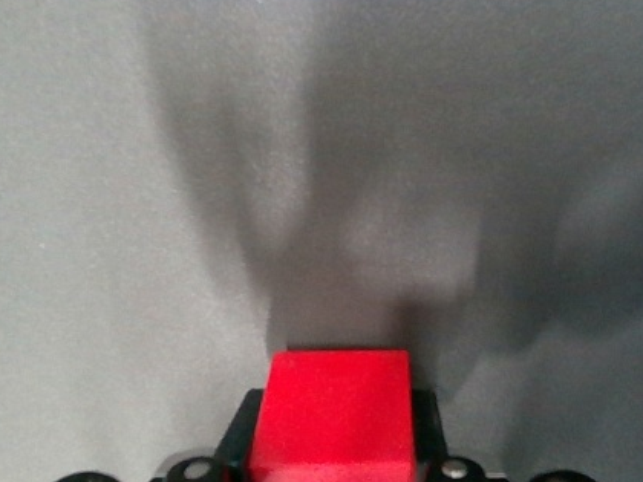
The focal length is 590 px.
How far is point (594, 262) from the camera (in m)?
0.14
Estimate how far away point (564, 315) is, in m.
0.14
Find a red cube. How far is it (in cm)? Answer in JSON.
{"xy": [334, 452], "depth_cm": 12.3}
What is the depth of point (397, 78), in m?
0.12
